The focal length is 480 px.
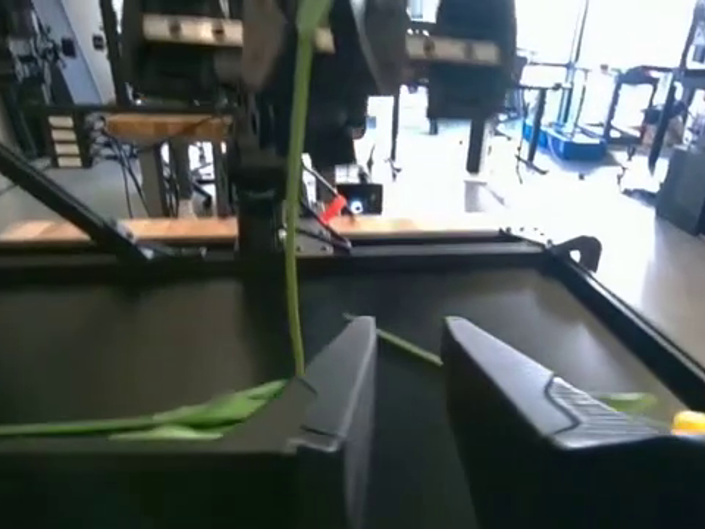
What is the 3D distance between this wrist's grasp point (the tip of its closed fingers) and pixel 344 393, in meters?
0.04

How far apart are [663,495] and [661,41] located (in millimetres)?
4939

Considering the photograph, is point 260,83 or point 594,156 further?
point 594,156

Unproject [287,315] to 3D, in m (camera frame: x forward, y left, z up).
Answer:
(0.486, 0.065, -0.051)

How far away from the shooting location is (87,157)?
1.60m

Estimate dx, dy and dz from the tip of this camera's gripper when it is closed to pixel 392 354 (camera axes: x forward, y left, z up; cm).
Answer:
(32.0, -2.1, -6.3)

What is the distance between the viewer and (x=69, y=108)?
60.44 inches

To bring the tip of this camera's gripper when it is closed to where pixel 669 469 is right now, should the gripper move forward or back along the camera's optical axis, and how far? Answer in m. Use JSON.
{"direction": "back", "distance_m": 0.071}

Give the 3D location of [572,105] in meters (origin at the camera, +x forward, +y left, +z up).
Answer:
(4.511, -2.129, 1.544)

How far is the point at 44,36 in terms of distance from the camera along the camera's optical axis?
5.336 feet

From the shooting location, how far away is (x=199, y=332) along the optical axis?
45.7cm

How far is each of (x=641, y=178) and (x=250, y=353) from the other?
4211 mm

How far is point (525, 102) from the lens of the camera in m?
4.42

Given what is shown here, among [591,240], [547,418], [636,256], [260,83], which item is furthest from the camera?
[636,256]

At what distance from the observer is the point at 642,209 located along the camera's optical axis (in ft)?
10.96

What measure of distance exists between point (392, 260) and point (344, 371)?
20.03 inches

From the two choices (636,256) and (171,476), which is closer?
(171,476)

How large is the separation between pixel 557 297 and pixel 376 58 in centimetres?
40.9

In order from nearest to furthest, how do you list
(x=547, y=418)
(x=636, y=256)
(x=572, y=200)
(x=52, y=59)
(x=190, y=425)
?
(x=547, y=418)
(x=190, y=425)
(x=52, y=59)
(x=636, y=256)
(x=572, y=200)

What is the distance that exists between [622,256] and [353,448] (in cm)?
298.4

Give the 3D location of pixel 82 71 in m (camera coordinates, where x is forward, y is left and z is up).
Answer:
(1.940, 1.078, 0.774)

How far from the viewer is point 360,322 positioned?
0.10 m

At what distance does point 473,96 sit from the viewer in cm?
23.8

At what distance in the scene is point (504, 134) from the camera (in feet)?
15.44

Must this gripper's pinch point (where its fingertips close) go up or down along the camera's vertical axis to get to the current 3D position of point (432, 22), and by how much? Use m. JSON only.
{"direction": "up", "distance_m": 0.139}

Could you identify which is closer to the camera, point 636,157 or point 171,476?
point 171,476

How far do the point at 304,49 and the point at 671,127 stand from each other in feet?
15.40
